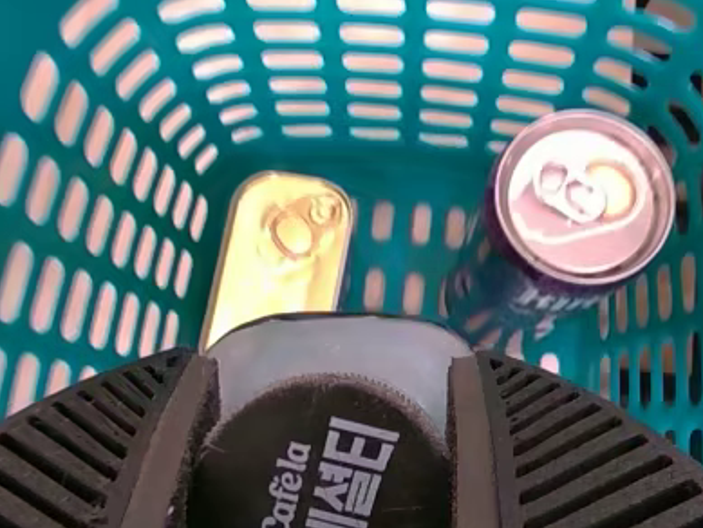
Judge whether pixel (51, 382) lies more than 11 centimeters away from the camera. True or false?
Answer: True.
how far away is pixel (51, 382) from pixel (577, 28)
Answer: I get 22.9 centimeters.
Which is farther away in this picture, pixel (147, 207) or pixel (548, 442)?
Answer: That would be pixel (147, 207).
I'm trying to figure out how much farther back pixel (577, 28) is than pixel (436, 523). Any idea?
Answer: Pixel (577, 28) sits 16.3 centimeters further back.
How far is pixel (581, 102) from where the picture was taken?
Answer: It's about 30.0 centimeters away.
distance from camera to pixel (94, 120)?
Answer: Close to 26.3 centimeters.
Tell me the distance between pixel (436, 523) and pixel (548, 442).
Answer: 2.0 centimeters or so.
